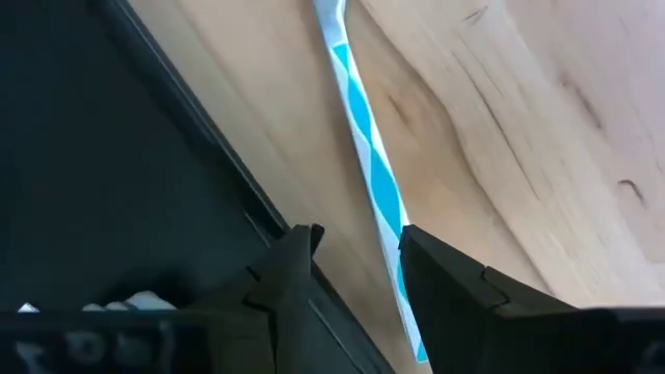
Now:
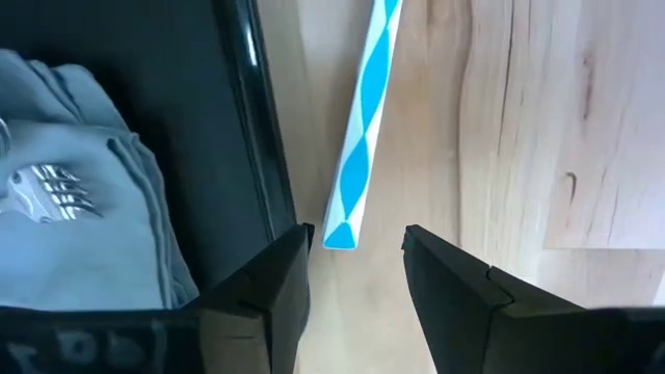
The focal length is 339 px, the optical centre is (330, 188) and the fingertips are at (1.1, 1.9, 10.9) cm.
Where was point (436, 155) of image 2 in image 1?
[480, 224]
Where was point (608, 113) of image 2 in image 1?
[620, 114]
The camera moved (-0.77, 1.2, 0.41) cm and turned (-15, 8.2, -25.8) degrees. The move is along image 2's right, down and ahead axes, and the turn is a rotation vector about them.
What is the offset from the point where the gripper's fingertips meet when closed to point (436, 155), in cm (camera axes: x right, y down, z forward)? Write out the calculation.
Match in image 1: (480, 224)
Lens distortion: small
Corrected for the turn = (480, 224) rotated by (15, -8.2, 25.8) degrees = (415, 186)
Disparity in y = 186 - 155 = 31 px
Pixels from centre = 186 - 188 = -2 px
Depth = (focal length × move down - pixels from centre × move ahead) / disparity = (339 × 1.2 - (-2) × 0.41) / 31 = (406.8 - (-0.82)) / 31 = 407.62 / 31 = 13.1 cm
Right of the camera = (x - centre x) × depth / focal length = (436 - 330) × 13.1 / 339 = 4.1 cm
Down from the camera = (y - centre y) × depth / focal length = (155 - 188) × 13.1 / 339 = -1.3 cm
Offset = (right, down, depth) - fingertips = (4.1, -1.3, 13.1) - (1.1, 1.9, 10.9) = (3.0, -3.2, 2.2) cm
Would closing now pinch that exact spot? no
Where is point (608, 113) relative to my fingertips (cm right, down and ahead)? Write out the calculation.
Match in image 1: (620, 114)
Lens distortion: small
Corrected for the turn = (620, 114) rotated by (15, -8.2, 25.8) degrees = (576, 150)
Disparity in y = 150 - 113 = 37 px
Pixels from centre = 150 - 188 = -38 px
Depth = (focal length × move down - pixels from centre × move ahead) / disparity = (339 × 1.2 - (-38) × 0.41) / 37 = (406.8 - (-15.58)) / 37 = 422.38 / 37 = 11.4 cm
Right of the camera ≈ 9.5 cm
Down from the camera ≈ -2.5 cm
Offset = (right, down, depth) - fingertips = (9.5, -2.5, 11.4) - (1.1, 1.9, 10.9) = (8.4, -4.4, 0.5) cm
Would closing now pinch that exact spot? no
